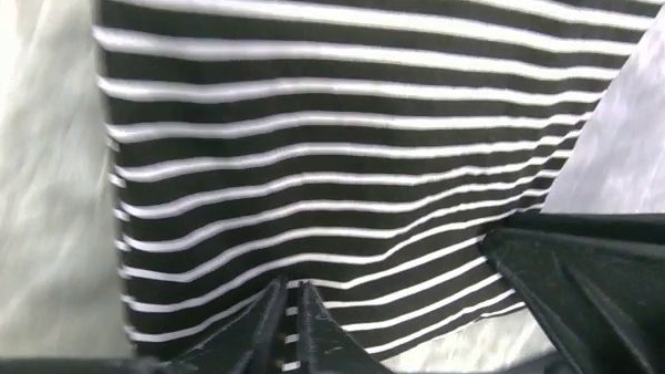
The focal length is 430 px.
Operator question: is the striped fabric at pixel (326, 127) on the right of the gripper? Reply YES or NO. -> YES
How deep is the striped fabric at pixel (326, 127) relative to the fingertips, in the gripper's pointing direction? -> Roughly 3.4 cm
